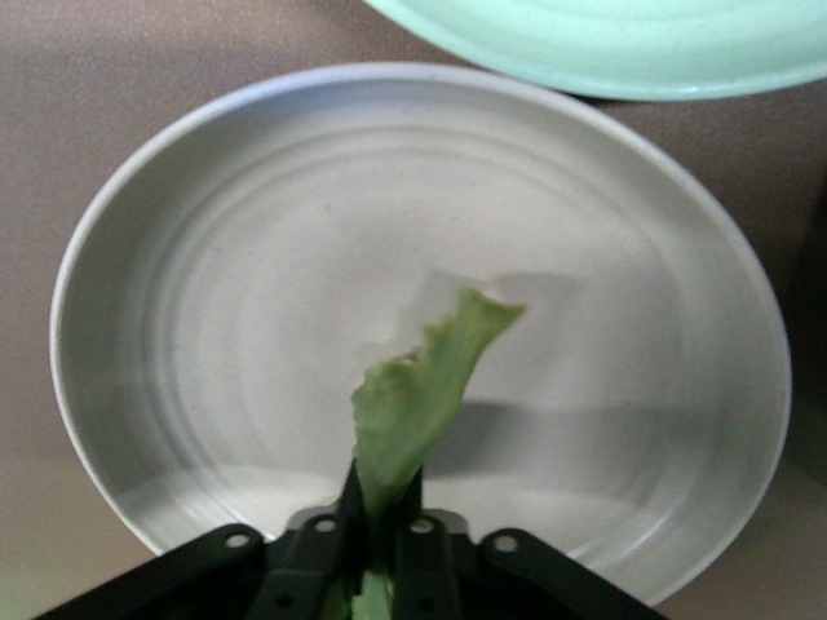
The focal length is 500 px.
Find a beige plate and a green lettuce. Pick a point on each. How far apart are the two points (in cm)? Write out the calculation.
Beige plate: pixel (195, 324), depth ≈ 14.6 cm
Green lettuce: pixel (420, 389), depth ≈ 14.1 cm
Difference across the image ≈ 6.8 cm
Depth difference = 14.6 − 14.1 = 0.5 cm
Total distance = √(difference across the image² + depth difference²) = √(6.8² + 0.5²) = 6.8 cm
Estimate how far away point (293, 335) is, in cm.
14.8
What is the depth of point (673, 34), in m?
0.093
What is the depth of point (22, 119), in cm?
13.2
